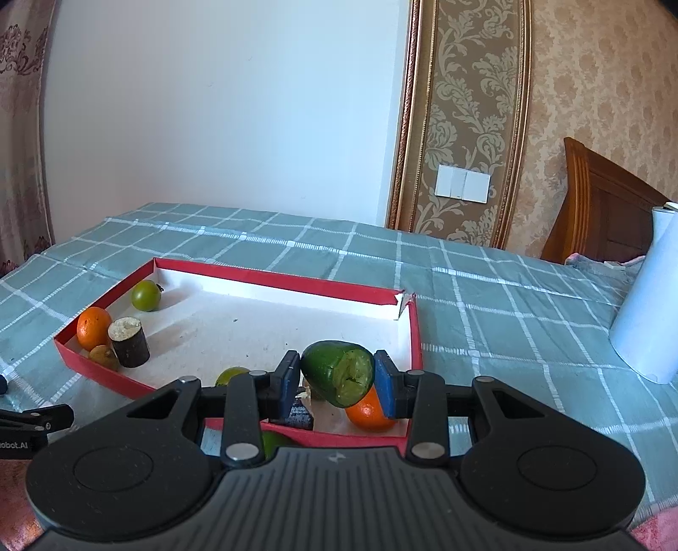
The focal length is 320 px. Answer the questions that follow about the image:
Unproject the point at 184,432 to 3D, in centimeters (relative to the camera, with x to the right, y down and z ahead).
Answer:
(-3.5, 3.5, 6.2)

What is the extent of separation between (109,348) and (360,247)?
0.417 m

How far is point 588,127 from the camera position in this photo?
0.794m

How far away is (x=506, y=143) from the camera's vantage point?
77.7 centimetres

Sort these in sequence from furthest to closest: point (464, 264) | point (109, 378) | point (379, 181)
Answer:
point (379, 181) > point (464, 264) > point (109, 378)

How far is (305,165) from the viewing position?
0.853 meters

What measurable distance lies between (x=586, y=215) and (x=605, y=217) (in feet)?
0.502

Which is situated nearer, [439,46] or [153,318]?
[153,318]

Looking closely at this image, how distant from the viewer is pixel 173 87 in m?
0.704

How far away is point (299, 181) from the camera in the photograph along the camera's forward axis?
2.862ft

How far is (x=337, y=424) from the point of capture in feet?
0.705

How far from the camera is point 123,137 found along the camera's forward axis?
74.1 centimetres

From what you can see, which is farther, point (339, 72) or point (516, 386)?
point (339, 72)

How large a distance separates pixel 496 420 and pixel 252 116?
909 mm

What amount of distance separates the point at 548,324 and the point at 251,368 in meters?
0.385

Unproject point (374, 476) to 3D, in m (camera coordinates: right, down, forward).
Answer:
(0.007, 0.035, 0.050)

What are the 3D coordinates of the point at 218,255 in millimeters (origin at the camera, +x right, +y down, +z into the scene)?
(-181, -42, 463)

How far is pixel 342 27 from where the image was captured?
26.58 inches

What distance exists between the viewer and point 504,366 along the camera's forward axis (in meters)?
0.289

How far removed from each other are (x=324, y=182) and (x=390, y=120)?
26.1cm

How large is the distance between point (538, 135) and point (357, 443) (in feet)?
3.569

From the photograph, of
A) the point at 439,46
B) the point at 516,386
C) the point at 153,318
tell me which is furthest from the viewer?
the point at 439,46

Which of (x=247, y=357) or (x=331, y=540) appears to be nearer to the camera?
(x=331, y=540)
